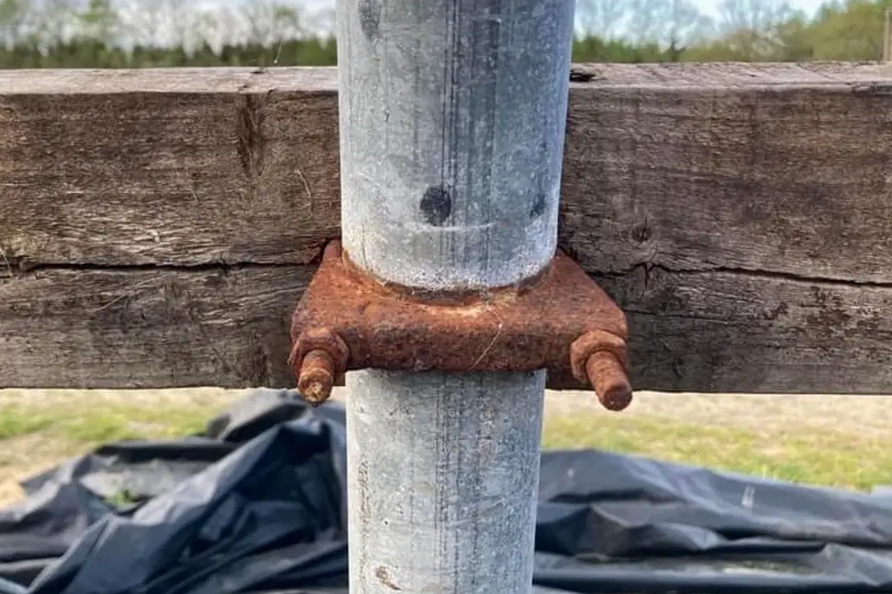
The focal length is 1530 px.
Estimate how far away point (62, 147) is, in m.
0.579
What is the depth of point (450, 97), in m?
0.436
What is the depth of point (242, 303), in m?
0.591
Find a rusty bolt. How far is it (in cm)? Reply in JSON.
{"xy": [603, 368], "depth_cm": 43.7}
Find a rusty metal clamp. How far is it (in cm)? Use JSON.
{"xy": [458, 331], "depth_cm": 45.2}
